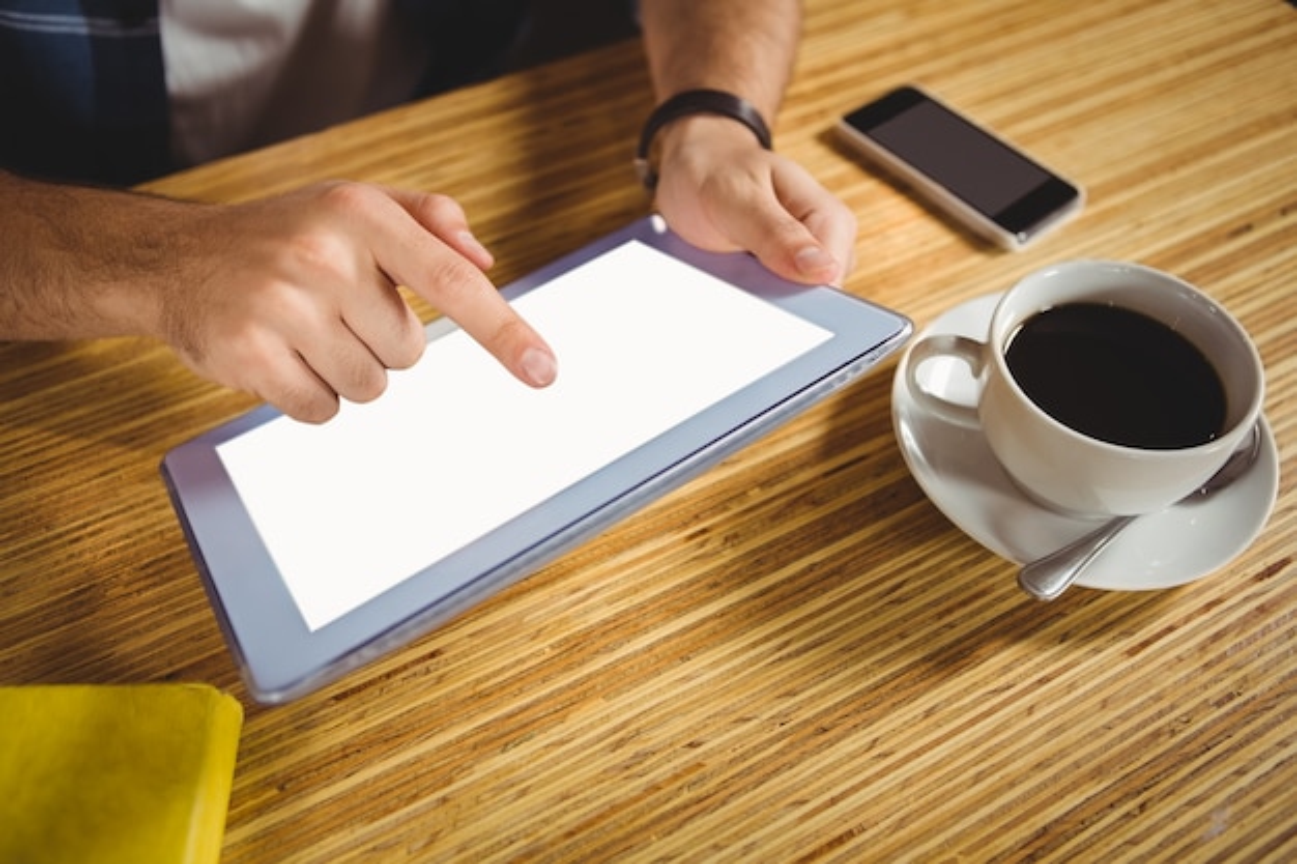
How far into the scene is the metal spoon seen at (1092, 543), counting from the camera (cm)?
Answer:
40 cm
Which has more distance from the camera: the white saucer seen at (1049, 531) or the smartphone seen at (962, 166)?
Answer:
the smartphone
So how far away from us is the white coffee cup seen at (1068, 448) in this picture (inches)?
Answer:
15 in
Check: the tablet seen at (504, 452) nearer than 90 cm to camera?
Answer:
yes
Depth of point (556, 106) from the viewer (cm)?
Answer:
58 cm
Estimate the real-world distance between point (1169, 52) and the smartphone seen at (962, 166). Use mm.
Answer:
150 mm
